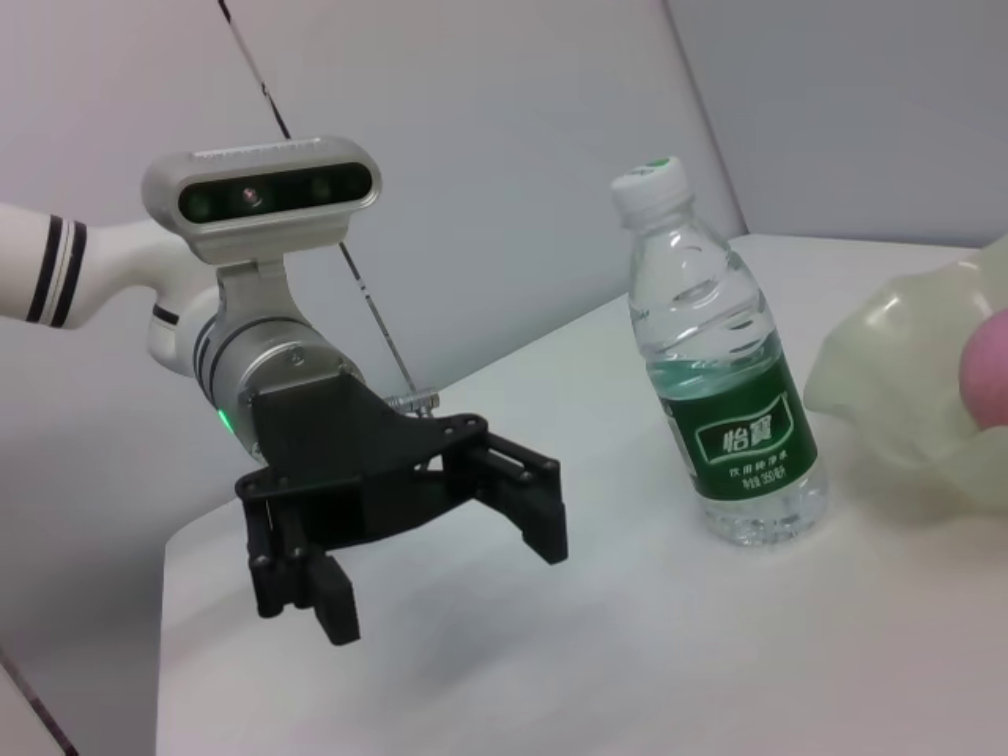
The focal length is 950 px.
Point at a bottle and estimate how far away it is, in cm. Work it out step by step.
Location: (709, 342)
Edge pixels: (642, 166), (783, 540)
Apparent size = √((783 − 642)² + (540 − 166)²) = 400 px
Physical size ≈ 17.6 cm
Distance from the camera = focal length × physical size / apparent size = 950 × 17.6 / 400 = 41.8 cm
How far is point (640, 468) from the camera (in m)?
0.554
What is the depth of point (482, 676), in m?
0.430
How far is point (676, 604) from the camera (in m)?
0.420
